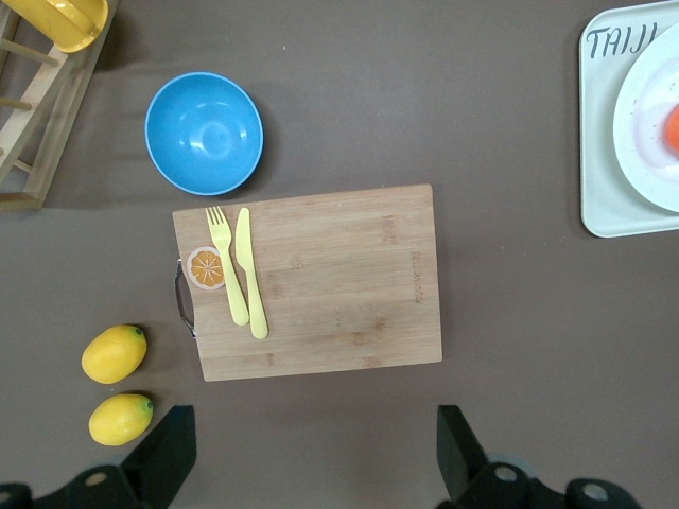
In this image, the depth of the spot at pixel (170, 400) is roughly 59.1 cm.
In this image, the depth of the spot at pixel (137, 317) is roughly 56.7 cm.
In this image, the depth of the spot at pixel (656, 39) is roughly 47.2 cm.
In this image, the depth of the spot at pixel (177, 139) is roughly 49.5 cm.
In this image, the depth of the spot at pixel (36, 95) is roughly 45.2 cm.
In this image, the depth of the spot at pixel (606, 488) is roughly 9.5 cm.
